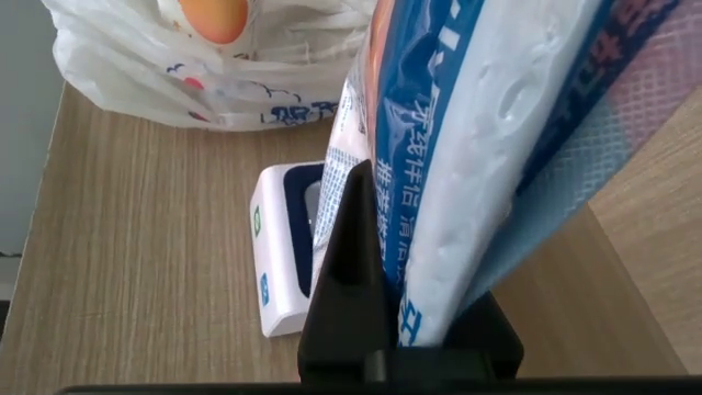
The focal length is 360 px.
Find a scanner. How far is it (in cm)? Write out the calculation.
Pixel: (287, 258)
Endpoints: (271, 337), (289, 164)
Size in pixels = √((289 - 271)² + (337 - 164)²) = 174 px
True size ≈ 10.4 cm
Depth = focal length × true size / size in pixels = 360 × 10.4 / 174 = 21.5 cm
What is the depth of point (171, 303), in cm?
21.1
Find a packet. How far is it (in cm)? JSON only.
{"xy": [472, 165], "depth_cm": 5.0}
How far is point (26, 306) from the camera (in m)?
0.19
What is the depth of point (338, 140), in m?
0.13
